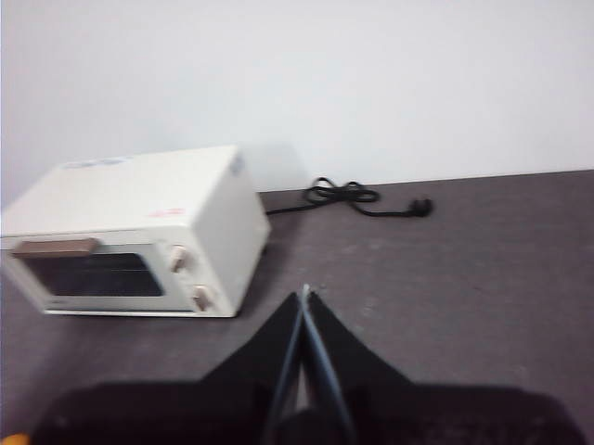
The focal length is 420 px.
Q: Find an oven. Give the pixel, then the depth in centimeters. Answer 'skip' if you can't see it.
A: 130,235, 54 cm
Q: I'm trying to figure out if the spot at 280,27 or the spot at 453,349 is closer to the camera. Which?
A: spot at 453,349
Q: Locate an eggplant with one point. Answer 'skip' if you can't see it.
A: skip
